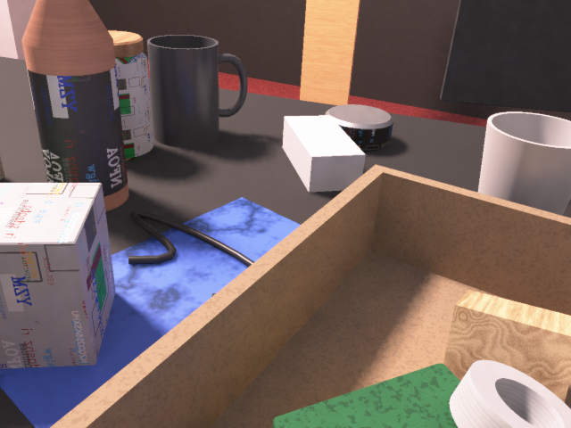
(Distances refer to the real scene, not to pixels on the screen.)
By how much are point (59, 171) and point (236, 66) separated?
0.262 meters

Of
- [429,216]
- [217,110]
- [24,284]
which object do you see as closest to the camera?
[24,284]

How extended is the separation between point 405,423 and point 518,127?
293mm

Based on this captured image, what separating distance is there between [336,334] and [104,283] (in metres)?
0.155

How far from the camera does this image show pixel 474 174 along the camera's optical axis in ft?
1.951

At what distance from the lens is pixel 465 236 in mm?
386

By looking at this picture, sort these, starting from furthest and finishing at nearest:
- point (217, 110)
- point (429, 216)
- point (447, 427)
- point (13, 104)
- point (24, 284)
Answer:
1. point (13, 104)
2. point (217, 110)
3. point (429, 216)
4. point (24, 284)
5. point (447, 427)

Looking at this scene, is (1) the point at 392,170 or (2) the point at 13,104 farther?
(2) the point at 13,104

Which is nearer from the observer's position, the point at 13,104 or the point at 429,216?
the point at 429,216

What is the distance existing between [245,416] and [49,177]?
0.294 meters

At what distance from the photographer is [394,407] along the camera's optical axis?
9.83 inches

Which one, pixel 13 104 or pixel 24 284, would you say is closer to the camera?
pixel 24 284

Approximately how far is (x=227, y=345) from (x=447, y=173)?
0.406 meters

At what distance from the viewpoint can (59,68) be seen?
405mm

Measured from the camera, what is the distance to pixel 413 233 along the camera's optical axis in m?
0.408

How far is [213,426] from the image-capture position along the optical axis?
0.277 m

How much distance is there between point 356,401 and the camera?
0.826ft

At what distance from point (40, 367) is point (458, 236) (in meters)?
0.294

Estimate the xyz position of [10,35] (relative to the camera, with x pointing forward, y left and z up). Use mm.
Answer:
(2069, 1086, 706)

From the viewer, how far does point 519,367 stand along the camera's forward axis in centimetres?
27.4

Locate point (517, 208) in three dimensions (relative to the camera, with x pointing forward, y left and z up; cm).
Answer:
(36.1, -16.0, 0.4)

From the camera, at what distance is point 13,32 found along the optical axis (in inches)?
81.20

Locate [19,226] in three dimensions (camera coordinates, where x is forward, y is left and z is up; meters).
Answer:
(0.281, 0.143, -0.007)
